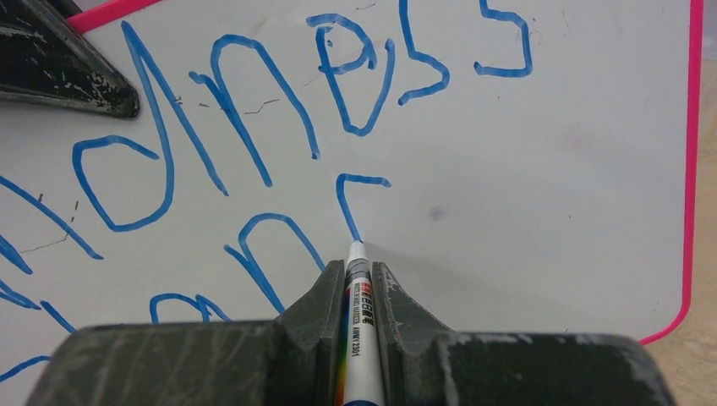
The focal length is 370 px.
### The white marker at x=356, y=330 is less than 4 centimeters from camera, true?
No

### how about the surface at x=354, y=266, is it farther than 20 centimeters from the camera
No

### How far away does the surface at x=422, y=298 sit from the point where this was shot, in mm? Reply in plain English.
In this image, the depth of the surface at x=422, y=298 is roughly 201 millimeters.

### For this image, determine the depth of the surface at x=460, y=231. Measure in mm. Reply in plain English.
The surface at x=460, y=231 sits 185 millimeters from the camera.

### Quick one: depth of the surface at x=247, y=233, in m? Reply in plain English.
The surface at x=247, y=233 sits 0.174 meters from the camera.

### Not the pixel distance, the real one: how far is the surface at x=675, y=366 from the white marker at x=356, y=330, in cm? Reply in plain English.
The white marker at x=356, y=330 lies at a distance from the surface at x=675, y=366 of about 29.8 centimeters.

